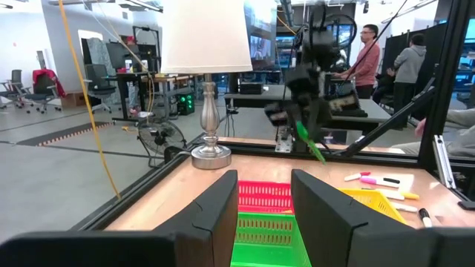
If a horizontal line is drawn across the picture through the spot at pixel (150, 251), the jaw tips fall above it.
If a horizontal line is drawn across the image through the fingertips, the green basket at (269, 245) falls below it.
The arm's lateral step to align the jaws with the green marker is 113 millimeters to the right.
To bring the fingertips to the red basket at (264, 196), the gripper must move 44 millimeters to the right, 253 millimeters down and 361 millimeters forward.
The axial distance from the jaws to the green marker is 354 millimeters.
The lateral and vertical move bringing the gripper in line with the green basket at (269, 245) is 41 millimeters to the right and 262 millimeters down.
